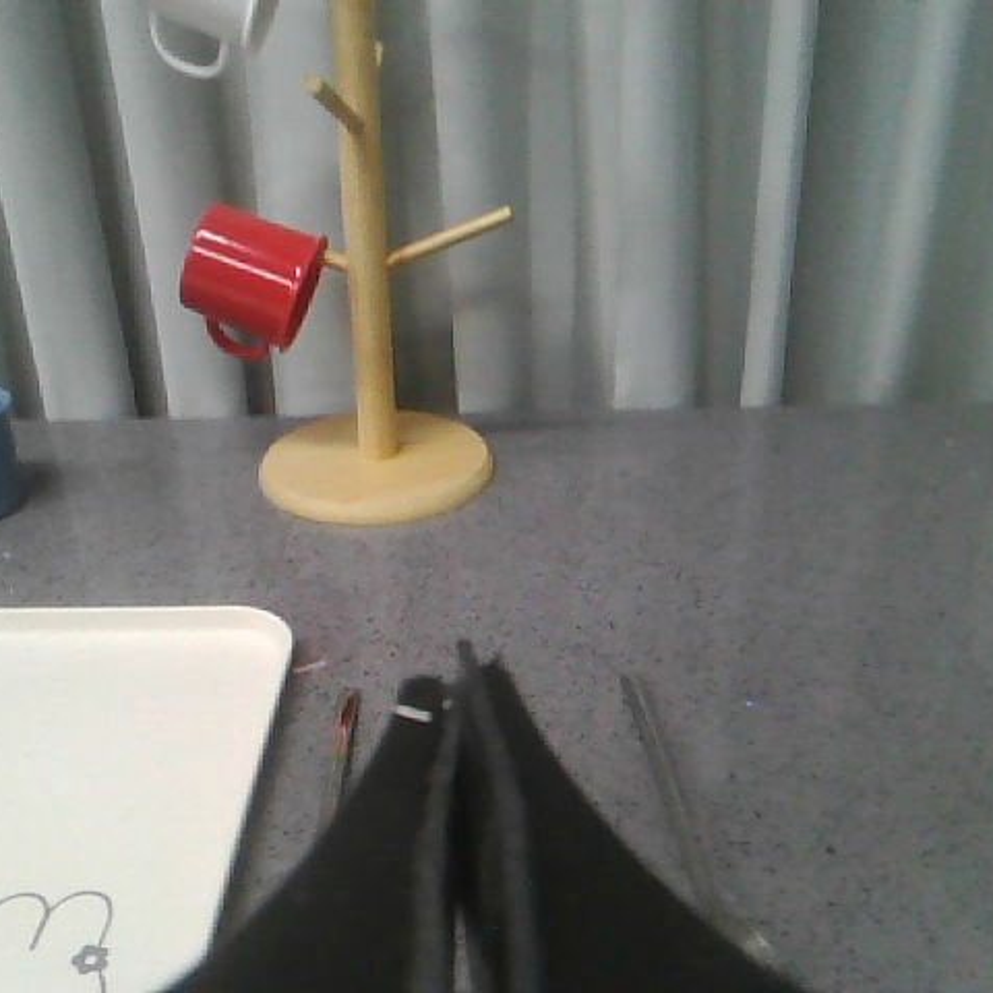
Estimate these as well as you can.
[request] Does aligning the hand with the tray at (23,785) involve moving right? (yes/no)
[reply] no
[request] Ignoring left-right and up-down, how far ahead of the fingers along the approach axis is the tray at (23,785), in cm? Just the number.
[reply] 23.5
